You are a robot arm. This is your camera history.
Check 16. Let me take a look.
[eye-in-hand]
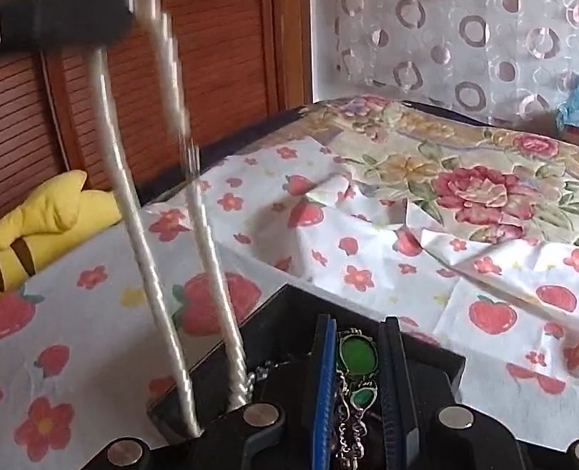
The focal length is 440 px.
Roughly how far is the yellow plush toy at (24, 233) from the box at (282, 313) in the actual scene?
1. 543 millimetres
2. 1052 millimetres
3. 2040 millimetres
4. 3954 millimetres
1.
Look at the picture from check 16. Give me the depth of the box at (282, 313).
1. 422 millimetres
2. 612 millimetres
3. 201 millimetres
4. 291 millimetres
4.
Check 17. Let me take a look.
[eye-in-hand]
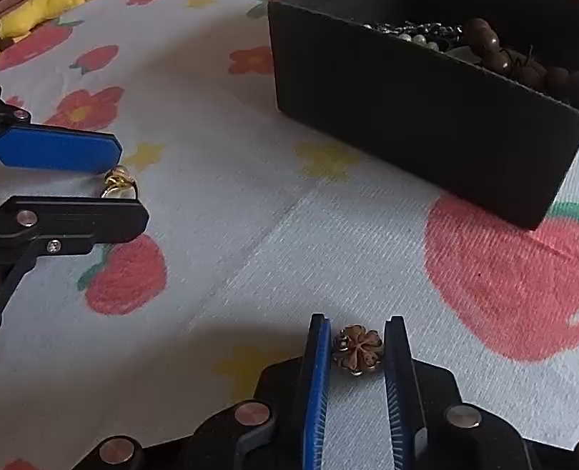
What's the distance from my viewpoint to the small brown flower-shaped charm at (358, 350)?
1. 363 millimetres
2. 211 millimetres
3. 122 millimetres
3.
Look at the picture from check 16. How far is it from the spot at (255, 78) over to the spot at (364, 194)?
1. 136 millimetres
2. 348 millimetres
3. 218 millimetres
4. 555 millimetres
4.
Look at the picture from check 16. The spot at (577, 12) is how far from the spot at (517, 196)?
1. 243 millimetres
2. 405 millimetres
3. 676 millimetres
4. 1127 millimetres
4.
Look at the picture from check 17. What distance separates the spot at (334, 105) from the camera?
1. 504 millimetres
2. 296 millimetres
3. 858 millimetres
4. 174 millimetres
4.
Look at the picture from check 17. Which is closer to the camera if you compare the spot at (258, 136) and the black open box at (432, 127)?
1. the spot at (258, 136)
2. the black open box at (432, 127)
2.
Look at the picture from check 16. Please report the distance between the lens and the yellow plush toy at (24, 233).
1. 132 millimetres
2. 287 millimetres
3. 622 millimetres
3.
